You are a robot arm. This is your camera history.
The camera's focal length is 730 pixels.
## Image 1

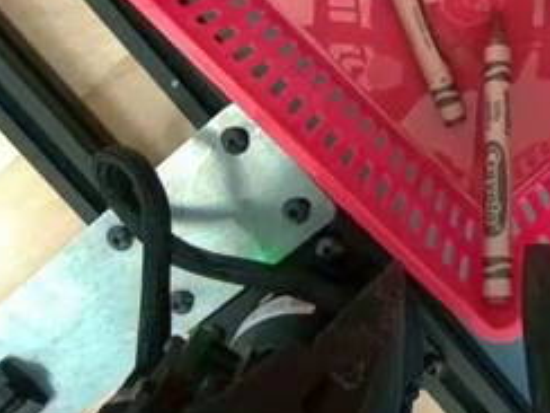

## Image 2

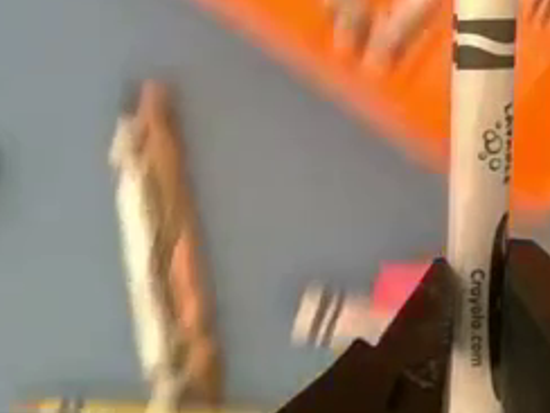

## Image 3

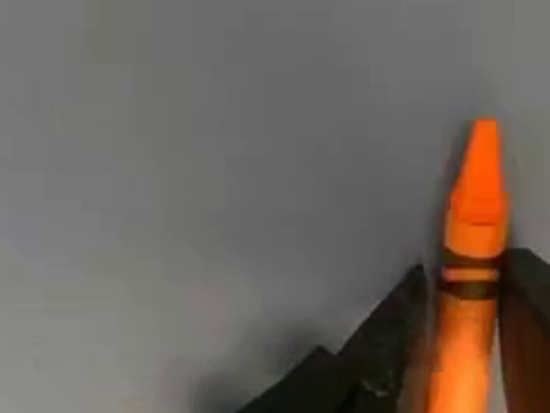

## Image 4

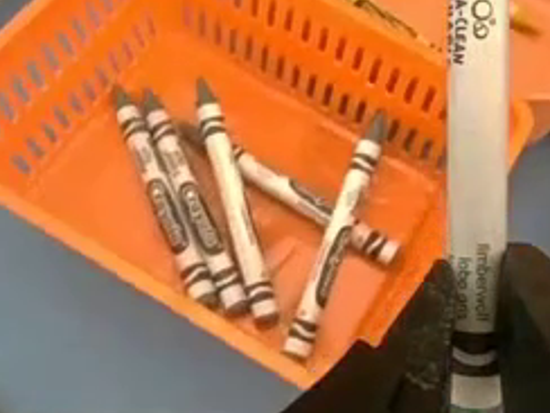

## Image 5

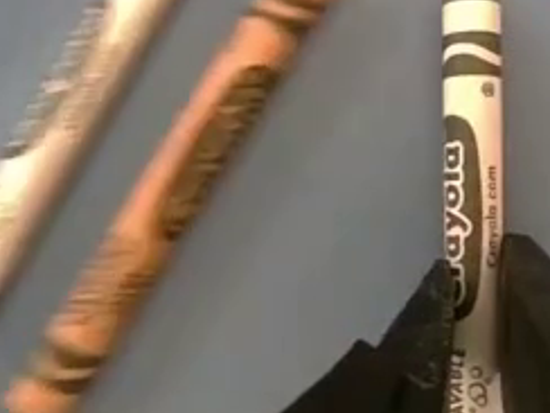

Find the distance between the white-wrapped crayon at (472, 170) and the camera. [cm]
Roughly 9.9 centimeters
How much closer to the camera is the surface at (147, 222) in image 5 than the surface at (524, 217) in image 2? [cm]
9.1 centimeters
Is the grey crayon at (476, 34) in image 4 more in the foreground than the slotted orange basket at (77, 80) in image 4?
Yes
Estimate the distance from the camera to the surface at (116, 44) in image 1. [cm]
Roughly 25.6 centimeters
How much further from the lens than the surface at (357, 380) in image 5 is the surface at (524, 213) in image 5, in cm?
Roughly 3.7 centimeters
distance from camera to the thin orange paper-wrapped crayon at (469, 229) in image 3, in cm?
Roughly 9.3 centimeters
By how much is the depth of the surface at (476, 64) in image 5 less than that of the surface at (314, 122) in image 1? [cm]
11.1 centimeters
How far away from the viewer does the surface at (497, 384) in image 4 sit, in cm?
Roughly 8.5 centimeters
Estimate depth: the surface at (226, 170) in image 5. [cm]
Roughly 10.9 centimeters
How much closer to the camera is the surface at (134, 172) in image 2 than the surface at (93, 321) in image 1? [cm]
6.1 centimeters
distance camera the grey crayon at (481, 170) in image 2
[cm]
Roughly 9.0 centimeters
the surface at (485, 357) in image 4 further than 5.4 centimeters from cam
Yes
